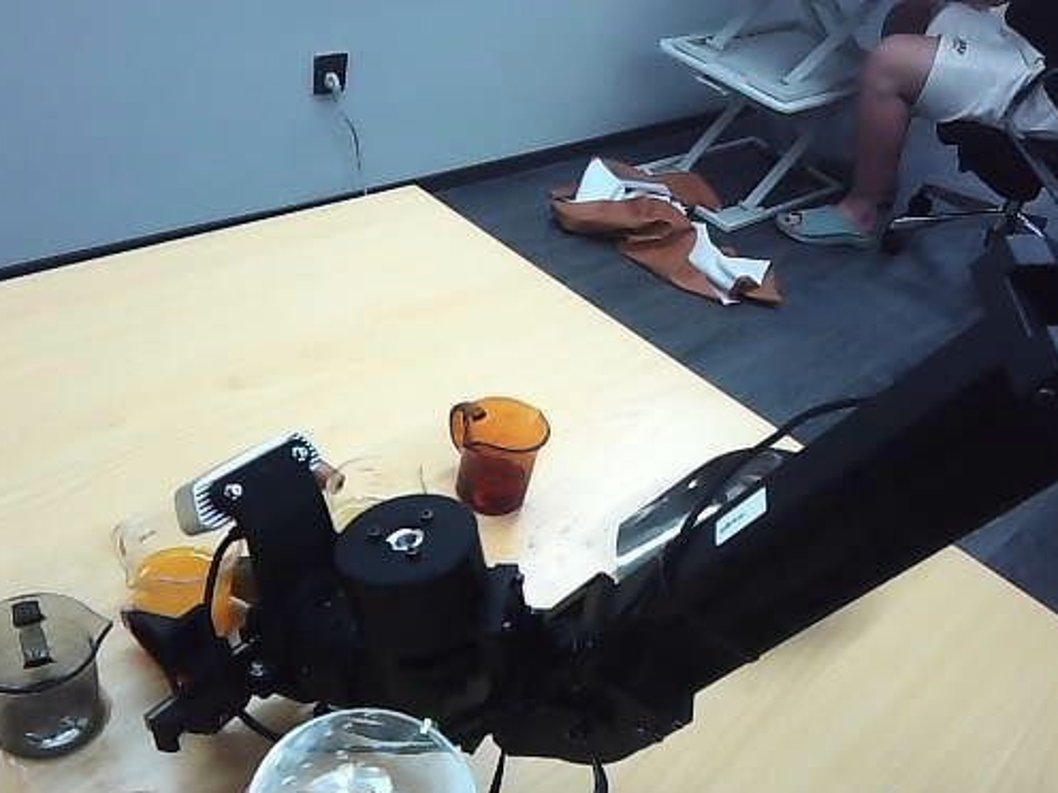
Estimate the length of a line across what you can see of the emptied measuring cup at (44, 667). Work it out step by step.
Physical size ≈ 7.9 cm
Edges: (5, 600), (87, 740)
Size in pixels = √((87 − 5)² + (740 − 600)²) = 162 px
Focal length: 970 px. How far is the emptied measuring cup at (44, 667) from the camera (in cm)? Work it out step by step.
Depth = focal length × physical size ÷ size in pixels = 970 × 7.9 ÷ 162 = 47.3 cm
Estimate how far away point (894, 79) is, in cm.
269.9
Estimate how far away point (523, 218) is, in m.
2.85
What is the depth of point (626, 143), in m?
3.36
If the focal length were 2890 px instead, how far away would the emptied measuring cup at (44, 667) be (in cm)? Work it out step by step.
Depth = focal length × physical size ÷ size in pixels = 2890 × 7.9 ÷ 162 = 140.9 cm
